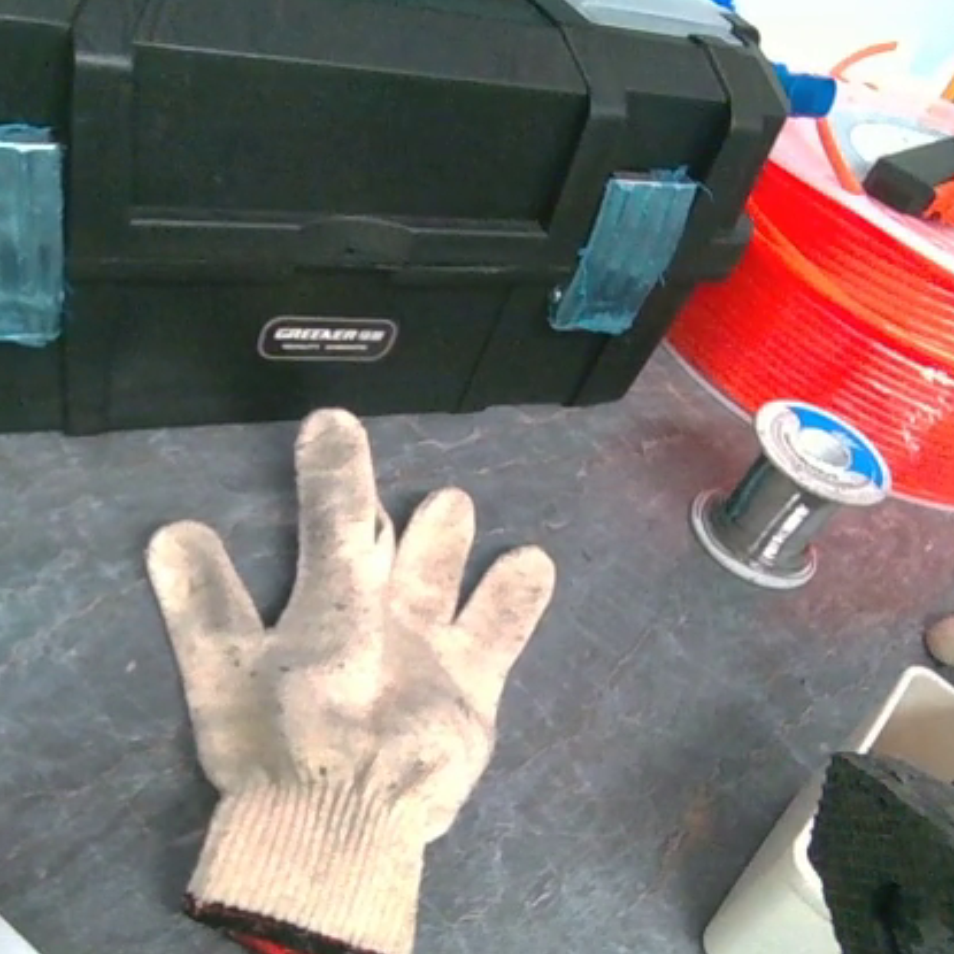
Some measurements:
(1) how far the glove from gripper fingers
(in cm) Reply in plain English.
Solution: 19.8cm from the fingertips.
